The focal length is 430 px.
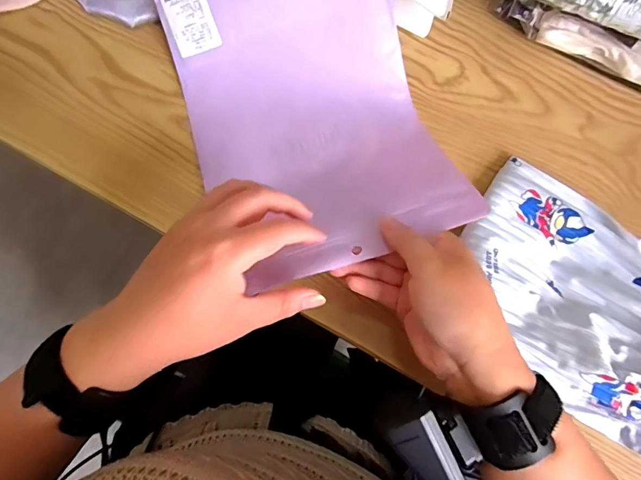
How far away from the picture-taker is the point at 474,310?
251mm

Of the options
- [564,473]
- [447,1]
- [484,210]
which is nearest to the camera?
[564,473]

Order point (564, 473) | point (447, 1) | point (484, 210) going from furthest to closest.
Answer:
point (447, 1) > point (484, 210) > point (564, 473)

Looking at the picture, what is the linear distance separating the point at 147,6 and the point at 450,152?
0.318 meters

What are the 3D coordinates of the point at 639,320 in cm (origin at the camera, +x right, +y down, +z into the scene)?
(23.7, 5.9, 32.8)

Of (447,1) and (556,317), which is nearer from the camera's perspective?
(556,317)

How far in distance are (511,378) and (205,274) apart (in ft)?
0.586

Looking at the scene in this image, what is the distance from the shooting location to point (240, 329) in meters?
0.259

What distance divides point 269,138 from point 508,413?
27.3 cm

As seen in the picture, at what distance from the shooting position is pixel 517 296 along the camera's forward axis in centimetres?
33.3

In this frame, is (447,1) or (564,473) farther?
(447,1)

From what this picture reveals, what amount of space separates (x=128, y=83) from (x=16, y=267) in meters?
1.092

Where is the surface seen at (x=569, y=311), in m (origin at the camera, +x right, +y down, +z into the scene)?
(0.188, 0.053, 0.332)

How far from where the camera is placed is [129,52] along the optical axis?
0.395 meters

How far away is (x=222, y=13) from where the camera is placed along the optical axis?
36.6 centimetres

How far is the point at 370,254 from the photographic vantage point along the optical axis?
0.306 metres

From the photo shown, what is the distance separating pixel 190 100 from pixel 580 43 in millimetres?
362

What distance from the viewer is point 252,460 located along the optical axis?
0.945 ft

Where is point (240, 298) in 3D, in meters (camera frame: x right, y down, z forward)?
(-0.047, 0.033, 0.251)

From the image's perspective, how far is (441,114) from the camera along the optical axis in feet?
1.293

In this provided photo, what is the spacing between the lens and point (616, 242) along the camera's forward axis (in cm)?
34.0

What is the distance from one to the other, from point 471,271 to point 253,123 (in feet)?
0.743

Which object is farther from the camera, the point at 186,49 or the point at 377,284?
the point at 186,49
